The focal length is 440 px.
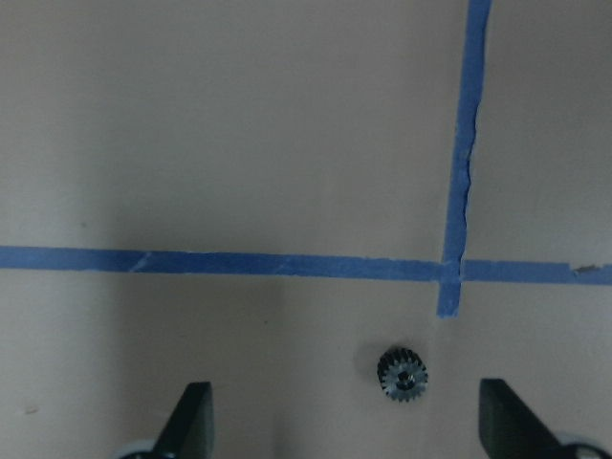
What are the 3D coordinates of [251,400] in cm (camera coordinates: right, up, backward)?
(-2.7, -7.9, -20.8)

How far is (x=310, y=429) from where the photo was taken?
212mm

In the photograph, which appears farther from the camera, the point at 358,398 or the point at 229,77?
the point at 358,398

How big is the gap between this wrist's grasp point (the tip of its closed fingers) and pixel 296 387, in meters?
0.053

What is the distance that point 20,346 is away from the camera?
0.200 metres

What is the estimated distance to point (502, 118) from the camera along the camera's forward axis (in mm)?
192

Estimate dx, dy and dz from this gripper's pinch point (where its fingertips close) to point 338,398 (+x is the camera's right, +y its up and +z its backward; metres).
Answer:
(0.002, -0.022, -0.050)

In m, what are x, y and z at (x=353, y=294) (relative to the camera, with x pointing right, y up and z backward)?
(0.020, -0.029, -0.202)

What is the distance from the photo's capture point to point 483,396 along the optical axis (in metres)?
0.141

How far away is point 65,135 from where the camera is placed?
187mm

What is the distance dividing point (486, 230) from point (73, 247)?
0.602 ft

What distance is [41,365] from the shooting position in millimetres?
202

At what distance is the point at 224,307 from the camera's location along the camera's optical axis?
0.201m

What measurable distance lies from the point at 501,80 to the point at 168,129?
0.471 feet

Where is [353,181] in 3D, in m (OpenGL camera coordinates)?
(0.020, 0.022, -0.194)

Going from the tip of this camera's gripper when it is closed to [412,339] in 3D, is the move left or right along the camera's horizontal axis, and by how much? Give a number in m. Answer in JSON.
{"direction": "right", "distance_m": 0.036}

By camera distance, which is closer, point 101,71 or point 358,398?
point 101,71

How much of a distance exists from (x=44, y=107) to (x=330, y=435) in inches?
7.66

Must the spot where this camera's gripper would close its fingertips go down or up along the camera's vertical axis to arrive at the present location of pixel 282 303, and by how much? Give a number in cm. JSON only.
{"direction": "up", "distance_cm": 2.5}

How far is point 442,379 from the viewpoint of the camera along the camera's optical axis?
21.0 centimetres

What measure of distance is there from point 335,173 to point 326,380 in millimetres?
96

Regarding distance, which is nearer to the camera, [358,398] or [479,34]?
[479,34]

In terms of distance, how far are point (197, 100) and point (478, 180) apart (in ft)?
0.415

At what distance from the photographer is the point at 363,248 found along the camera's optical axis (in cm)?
19.9

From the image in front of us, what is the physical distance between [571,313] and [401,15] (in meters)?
0.155
